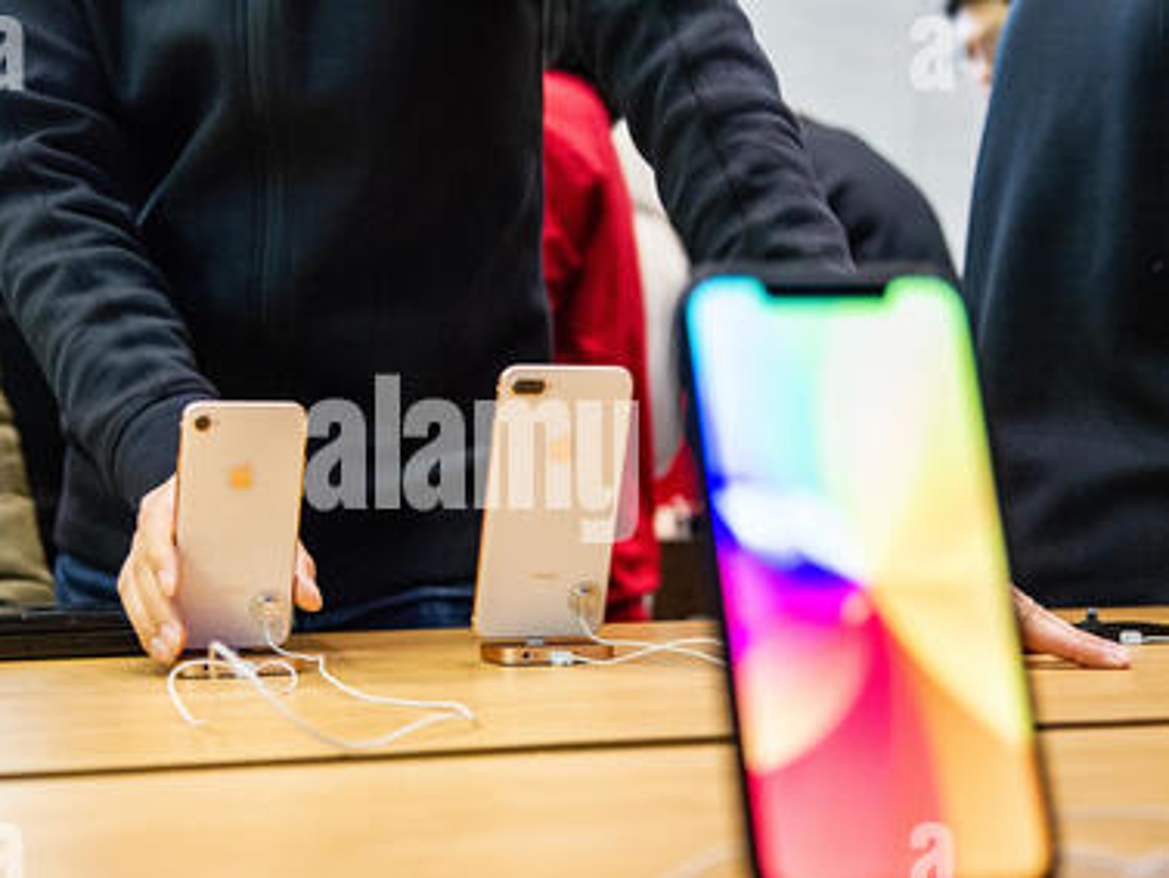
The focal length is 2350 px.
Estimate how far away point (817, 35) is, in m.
2.752
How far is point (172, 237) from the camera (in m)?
1.292
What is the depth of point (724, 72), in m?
1.177
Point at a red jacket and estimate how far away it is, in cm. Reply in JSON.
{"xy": [600, 296], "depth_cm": 203.3}
